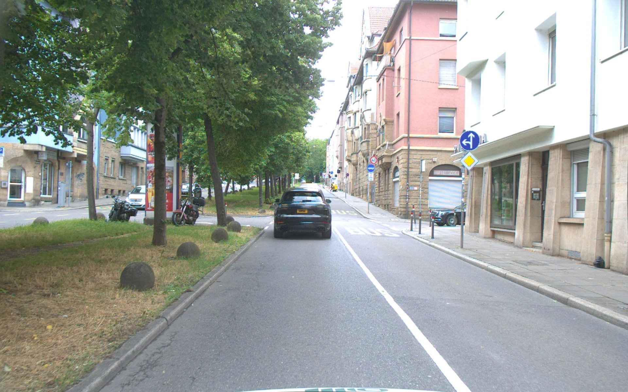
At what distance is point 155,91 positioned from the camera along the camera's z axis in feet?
23.1

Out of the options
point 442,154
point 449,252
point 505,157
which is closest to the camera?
point 449,252

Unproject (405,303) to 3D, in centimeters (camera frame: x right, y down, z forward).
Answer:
(122, 149, 746)

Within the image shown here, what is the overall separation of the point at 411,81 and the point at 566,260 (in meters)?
25.7

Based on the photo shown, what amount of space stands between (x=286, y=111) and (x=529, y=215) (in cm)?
923

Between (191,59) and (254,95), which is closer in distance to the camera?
(191,59)

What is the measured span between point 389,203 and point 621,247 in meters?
31.1

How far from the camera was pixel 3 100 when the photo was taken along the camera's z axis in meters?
6.06

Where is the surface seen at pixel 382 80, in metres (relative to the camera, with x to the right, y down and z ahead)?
(5.23, -8.82, 43.48)

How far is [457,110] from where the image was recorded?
121ft

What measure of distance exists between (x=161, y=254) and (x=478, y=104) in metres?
14.6

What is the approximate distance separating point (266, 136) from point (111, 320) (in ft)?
55.1

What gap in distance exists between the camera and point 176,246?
41.7ft

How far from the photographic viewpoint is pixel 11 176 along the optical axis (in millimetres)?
34750

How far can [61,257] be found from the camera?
9582mm

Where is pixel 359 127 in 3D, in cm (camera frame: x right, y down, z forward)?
(524, -795, 6766)

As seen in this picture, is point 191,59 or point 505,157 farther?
point 505,157

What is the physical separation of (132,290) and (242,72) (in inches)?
359

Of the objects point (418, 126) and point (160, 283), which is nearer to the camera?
point (160, 283)

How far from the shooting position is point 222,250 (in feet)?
42.2

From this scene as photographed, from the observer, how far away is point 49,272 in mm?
8161

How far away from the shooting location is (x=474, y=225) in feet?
68.9

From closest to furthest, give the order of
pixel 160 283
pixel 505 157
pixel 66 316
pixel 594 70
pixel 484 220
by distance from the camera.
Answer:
pixel 66 316 < pixel 160 283 < pixel 594 70 < pixel 505 157 < pixel 484 220
